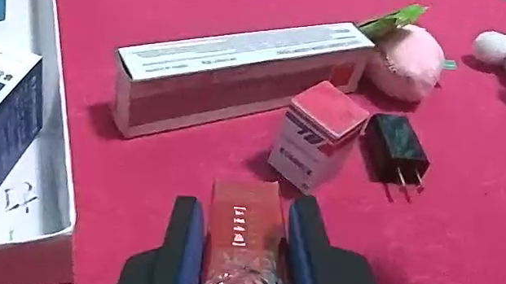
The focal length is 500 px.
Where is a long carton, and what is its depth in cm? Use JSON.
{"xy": [241, 79], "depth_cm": 29.3}
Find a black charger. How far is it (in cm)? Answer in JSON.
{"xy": [398, 155], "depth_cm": 28.6}
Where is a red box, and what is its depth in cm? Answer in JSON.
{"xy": [245, 265], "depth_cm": 10.6}
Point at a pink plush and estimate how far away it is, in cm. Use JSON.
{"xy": [407, 62], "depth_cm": 34.5}
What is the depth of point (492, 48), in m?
0.427
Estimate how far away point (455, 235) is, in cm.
27.0
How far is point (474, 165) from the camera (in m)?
0.326
